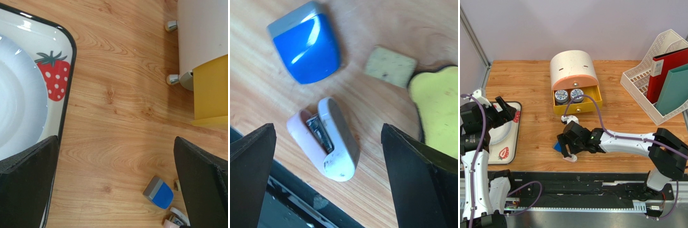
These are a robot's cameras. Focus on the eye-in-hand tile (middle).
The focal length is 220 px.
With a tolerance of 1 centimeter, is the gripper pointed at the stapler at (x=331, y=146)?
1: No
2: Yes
1: No
